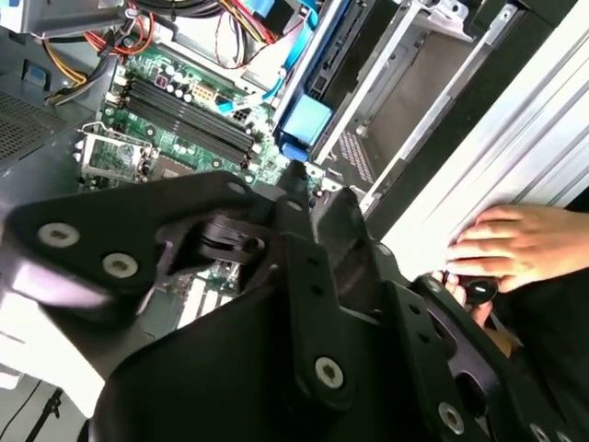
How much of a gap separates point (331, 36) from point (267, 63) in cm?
15.3

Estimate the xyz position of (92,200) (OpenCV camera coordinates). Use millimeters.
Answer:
(-44, -4, 79)

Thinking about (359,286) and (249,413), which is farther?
(359,286)

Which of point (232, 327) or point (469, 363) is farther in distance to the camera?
point (469, 363)

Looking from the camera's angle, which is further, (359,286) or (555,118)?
(555,118)

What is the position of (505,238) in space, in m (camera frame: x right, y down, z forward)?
(0.250, 0.022, 0.425)

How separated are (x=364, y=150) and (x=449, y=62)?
0.109 metres

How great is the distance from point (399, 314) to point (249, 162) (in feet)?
1.028

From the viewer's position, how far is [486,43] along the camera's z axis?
19.5cm

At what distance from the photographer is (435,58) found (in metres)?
0.292

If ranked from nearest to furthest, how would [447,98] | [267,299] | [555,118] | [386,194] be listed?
[267,299]
[447,98]
[386,194]
[555,118]

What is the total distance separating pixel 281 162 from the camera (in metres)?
0.397

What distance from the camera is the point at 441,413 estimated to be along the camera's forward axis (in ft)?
0.219

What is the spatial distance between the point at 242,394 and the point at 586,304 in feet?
1.971

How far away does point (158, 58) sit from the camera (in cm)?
34.2

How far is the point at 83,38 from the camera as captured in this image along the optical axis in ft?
1.117

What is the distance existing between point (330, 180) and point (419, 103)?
0.356ft

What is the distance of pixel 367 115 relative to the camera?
1.254 feet

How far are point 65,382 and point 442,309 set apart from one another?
97mm

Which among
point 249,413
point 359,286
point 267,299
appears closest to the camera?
point 249,413

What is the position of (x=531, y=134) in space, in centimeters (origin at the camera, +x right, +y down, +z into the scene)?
(26.0, -9.2, 39.4)

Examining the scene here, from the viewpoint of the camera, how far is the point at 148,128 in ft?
1.241

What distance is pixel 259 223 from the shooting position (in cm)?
11.3
